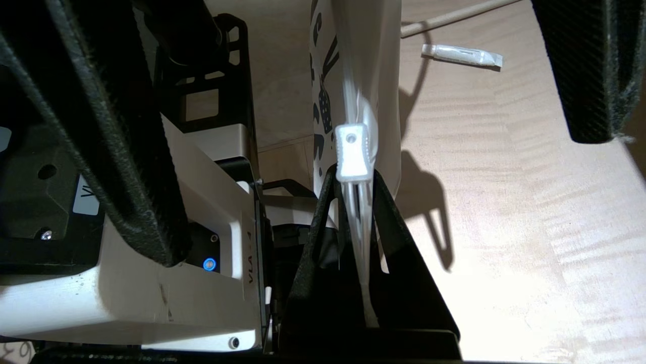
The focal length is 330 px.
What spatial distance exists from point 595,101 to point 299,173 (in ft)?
3.559

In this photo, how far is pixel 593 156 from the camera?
10.16 inches

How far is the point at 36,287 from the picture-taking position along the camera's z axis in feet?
0.498

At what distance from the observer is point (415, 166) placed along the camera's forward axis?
0.284 m

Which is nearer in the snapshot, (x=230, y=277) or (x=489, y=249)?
(x=489, y=249)

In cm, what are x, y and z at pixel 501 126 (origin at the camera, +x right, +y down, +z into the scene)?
(15.4, -4.7, 28.2)

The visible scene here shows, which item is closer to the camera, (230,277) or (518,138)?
(518,138)

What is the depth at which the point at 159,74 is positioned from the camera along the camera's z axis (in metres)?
0.525

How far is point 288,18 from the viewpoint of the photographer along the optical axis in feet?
4.743

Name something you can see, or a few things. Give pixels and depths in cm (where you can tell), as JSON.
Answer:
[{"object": "printed bag", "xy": [358, 65]}, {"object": "small white sachet", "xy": [462, 54], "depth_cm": 30.5}, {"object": "white slider", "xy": [351, 153]}, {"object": "wooden table", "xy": [530, 202], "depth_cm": 25.4}]

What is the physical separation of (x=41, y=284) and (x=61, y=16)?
0.497 ft

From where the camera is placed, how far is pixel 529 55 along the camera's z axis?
11.91 inches

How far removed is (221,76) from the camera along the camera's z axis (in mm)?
502

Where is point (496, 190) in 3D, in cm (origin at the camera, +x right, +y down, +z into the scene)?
(13.9, 0.8, 26.2)

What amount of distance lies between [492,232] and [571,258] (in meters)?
0.054

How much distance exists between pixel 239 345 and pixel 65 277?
9.24 inches

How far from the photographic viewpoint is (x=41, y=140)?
16.8 cm

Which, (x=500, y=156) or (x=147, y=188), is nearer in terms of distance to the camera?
(x=147, y=188)
